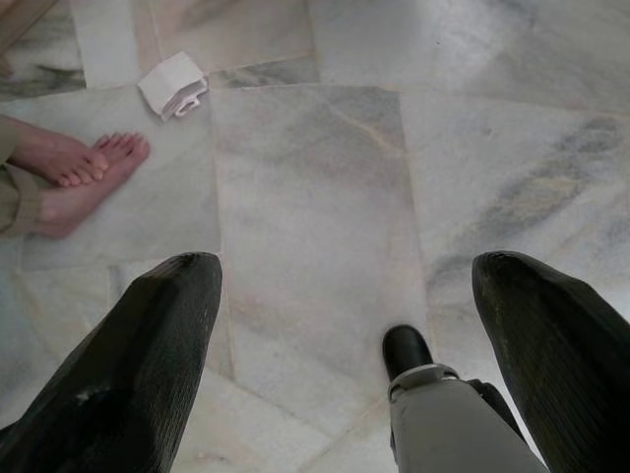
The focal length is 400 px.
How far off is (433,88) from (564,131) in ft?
0.721

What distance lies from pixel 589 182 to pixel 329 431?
0.570 meters

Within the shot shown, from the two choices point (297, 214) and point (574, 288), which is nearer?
point (574, 288)

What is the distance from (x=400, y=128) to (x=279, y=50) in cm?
25.8

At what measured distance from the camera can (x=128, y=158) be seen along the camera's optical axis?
70.5cm

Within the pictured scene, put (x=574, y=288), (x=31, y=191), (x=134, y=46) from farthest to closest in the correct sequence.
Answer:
(x=134, y=46), (x=31, y=191), (x=574, y=288)

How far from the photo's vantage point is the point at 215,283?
0.100 meters

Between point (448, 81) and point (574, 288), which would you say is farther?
point (448, 81)

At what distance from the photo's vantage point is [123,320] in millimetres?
65

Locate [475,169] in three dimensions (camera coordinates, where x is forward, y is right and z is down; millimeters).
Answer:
(646, 259, -106)

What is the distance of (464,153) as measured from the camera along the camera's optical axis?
2.134 feet

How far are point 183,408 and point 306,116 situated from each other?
2.144 ft

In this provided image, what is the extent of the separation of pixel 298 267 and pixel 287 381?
0.185m

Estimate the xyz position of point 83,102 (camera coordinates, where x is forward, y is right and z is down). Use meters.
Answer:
(0.767, -0.448, -0.254)

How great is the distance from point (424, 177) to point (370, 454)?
0.447 metres

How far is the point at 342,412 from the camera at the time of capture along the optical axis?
0.631m

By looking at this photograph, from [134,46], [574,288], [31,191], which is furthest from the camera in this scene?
[134,46]

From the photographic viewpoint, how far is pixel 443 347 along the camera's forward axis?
62.5 cm

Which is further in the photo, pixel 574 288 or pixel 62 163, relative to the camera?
pixel 62 163

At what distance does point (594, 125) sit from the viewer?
0.635 meters

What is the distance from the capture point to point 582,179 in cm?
63.0

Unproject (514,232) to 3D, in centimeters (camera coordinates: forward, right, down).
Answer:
(63.1, 31.5, -0.5)

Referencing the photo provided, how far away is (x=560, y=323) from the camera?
0.221ft
